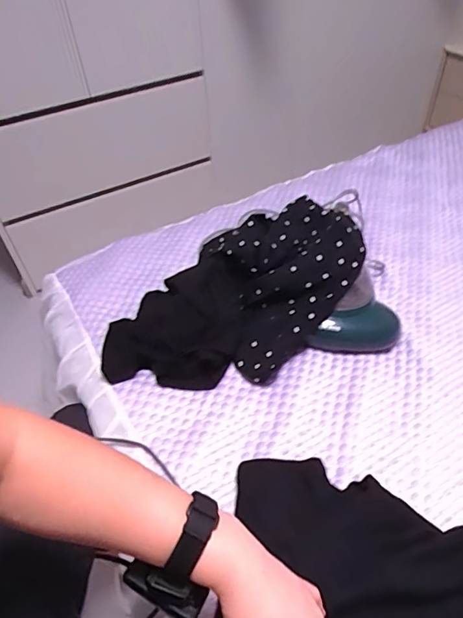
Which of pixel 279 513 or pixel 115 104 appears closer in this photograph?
pixel 279 513

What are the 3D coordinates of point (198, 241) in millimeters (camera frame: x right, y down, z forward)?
(-73, -148, 962)

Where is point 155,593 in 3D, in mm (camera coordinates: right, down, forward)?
(-63, 233, 362)

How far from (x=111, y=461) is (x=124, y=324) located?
401 millimetres

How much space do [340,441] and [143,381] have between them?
12.31 inches

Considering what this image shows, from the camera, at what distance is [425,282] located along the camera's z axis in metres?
0.850

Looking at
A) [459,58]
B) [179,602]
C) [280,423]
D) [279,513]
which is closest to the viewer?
[179,602]

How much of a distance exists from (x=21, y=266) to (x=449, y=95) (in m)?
1.887

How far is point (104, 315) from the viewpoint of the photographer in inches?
32.62

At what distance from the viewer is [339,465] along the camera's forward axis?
0.597 metres

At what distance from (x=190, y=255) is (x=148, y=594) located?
26.20 inches

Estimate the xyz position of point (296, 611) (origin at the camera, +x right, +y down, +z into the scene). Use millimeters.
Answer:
(51, 238, 347)

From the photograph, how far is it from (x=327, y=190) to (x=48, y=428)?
2.909 feet

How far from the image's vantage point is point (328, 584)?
45.2cm

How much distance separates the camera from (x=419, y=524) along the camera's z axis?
0.500m

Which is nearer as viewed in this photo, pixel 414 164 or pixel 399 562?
pixel 399 562

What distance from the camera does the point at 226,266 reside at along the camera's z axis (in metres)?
0.733

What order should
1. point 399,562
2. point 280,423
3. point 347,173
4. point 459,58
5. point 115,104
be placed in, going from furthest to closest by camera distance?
point 459,58 → point 115,104 → point 347,173 → point 280,423 → point 399,562

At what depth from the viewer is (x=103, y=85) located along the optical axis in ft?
4.281

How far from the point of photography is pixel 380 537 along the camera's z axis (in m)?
0.496

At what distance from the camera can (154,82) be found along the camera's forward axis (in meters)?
1.399

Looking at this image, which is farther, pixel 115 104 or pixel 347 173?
pixel 115 104

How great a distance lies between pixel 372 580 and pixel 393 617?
3.5cm
